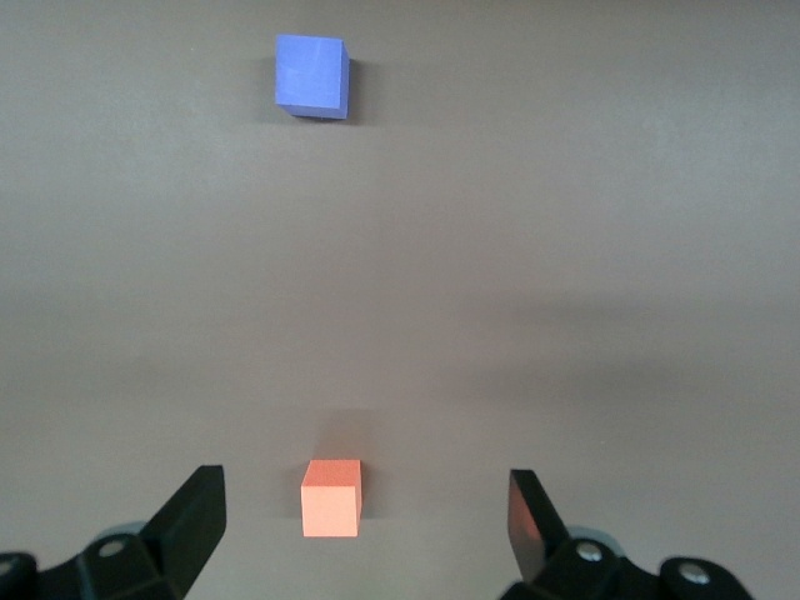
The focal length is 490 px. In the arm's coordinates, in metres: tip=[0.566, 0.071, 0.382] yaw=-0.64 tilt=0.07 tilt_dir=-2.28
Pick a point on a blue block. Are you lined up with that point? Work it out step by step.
Blue block: at (313, 65)
Going straight down, the gripper lands at: (391, 293)
Offset right in the picture ≈ -0.066 m
Offset up in the picture ≈ 0.223 m
Picture right, in the arm's axes = (cos(yaw), sin(yaw)) = (cos(-0.64), sin(-0.64)) = (0.802, -0.597)
Picture up, in the arm's axes = (-sin(yaw), cos(yaw)) = (0.597, 0.802)
Move = offset right · picture right + offset up · picture up = -0.066 · (0.802, -0.597) + 0.223 · (0.597, 0.802) = (0.080, 0.218) m
Goal = tip + move = (0.566, 0.071) + (0.080, 0.218) = (0.646, 0.289) m
Length of the move = √(0.080² + 0.218²) = 0.232 m
Lined up (within 0.02 m)? 0.232 ≥ 0.02, so no
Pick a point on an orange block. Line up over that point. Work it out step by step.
Orange block: at (331, 481)
Going straight down, the gripper lands at: (391, 293)
Offset right in the picture ≈ -0.070 m
Offset up in the picture ≈ -0.207 m
Picture right, in the arm's axes = (cos(yaw), sin(yaw)) = (cos(-0.64), sin(-0.64)) = (0.802, -0.597)
Picture up, in the arm's axes = (-sin(yaw), cos(yaw)) = (0.597, 0.802)
Move = offset right · picture right + offset up · picture up = -0.070 · (0.802, -0.597) + (-0.207) · (0.597, 0.802) = (-0.180, -0.124) m
Goal = tip + move = (0.566, 0.071) + (-0.180, -0.124) = (0.386, -0.053) m
Length of the move = √((-0.180)² + (-0.124)²) = 0.219 m
Lined up to begin with (within 0.02 m)? 0.219 ≥ 0.02, so no
